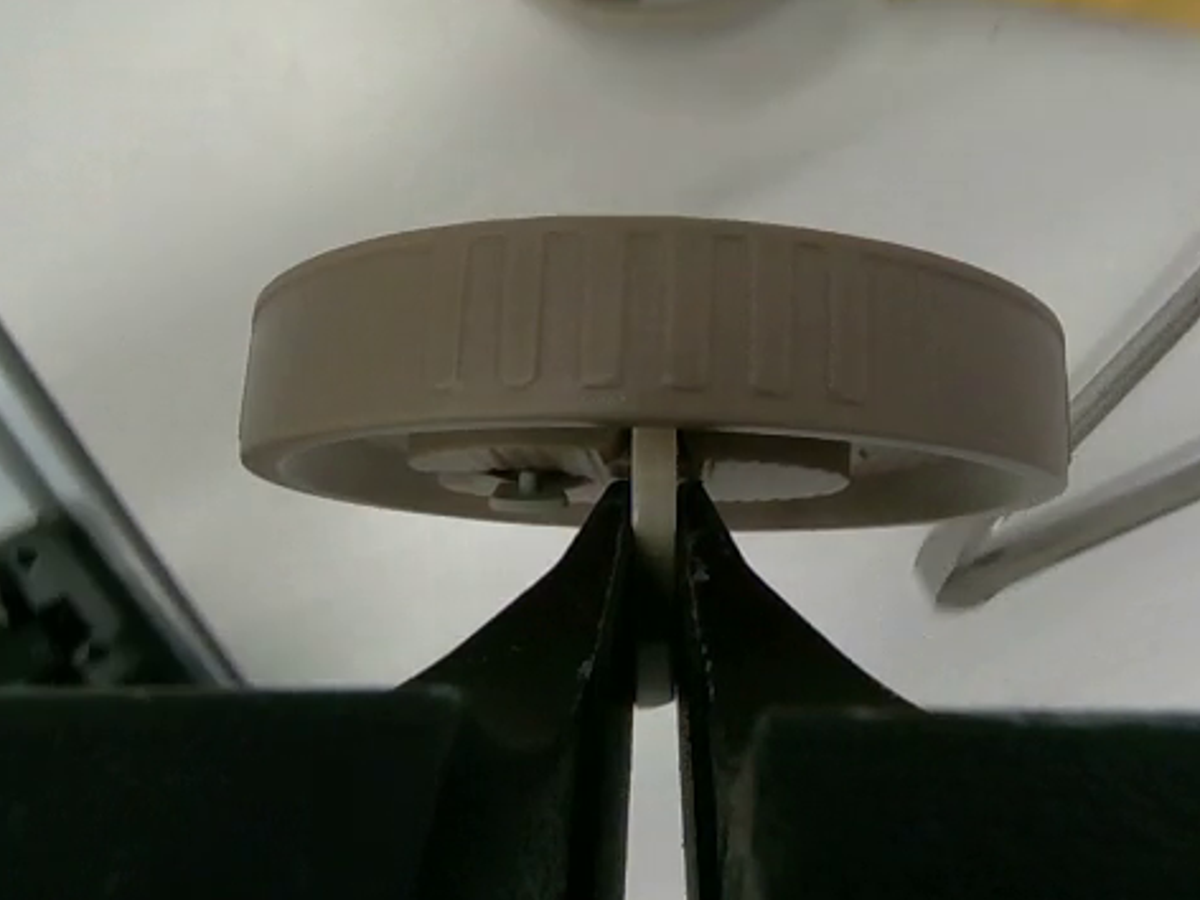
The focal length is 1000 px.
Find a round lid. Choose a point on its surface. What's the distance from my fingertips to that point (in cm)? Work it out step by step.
Where the fingertips would meet: pixel (653, 497), depth: about 14.9 cm
Round lid: pixel (471, 367), depth: about 8.9 cm
Ahead = object depth - fingertip depth = 8.9 - 14.9 = -6.0 cm
Right of the fingertips: about -1.5 cm
Down from the fingertips: about -2.0 cm
Distance = sqrt(ahead^2 + right^2 + down^2) = sqrt((-6.0)^2 + (-1.5)^2 + (-2.0)^2) = 6.5 cm
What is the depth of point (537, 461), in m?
0.145
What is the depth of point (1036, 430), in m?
0.111
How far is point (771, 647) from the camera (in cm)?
8.5
